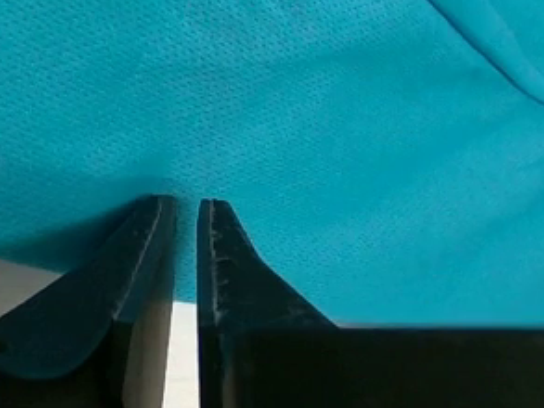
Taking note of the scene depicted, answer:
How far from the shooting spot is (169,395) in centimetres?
17.4

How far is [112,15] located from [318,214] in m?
0.09

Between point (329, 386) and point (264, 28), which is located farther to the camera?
point (264, 28)

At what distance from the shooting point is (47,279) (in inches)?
5.43

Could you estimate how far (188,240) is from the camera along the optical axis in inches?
6.28

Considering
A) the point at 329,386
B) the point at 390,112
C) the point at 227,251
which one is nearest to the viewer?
the point at 329,386

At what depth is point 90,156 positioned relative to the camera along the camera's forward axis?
133mm

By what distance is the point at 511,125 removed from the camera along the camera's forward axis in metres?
0.25

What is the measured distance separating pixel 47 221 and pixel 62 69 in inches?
1.11

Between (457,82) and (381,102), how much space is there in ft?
0.11

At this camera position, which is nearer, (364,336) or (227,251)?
(364,336)

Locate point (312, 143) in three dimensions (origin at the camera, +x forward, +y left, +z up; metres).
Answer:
(0.179, -0.010, 0.015)

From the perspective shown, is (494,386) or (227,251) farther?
(227,251)

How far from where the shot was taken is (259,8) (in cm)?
14.7

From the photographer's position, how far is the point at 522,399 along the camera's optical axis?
3.4cm

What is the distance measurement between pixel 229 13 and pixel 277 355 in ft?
0.38

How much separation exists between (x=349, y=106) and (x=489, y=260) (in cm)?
12.4

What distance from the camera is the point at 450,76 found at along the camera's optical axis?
0.21m

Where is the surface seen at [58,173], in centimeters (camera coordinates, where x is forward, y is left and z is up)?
(12.8, 3.8, 0.6)

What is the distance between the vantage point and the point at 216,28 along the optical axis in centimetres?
14.2

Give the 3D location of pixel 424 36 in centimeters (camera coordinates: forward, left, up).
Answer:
(19.0, -3.9, 4.4)

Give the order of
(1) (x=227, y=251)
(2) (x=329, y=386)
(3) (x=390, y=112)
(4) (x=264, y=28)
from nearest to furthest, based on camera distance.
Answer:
(2) (x=329, y=386), (1) (x=227, y=251), (4) (x=264, y=28), (3) (x=390, y=112)

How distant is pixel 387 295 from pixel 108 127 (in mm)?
130
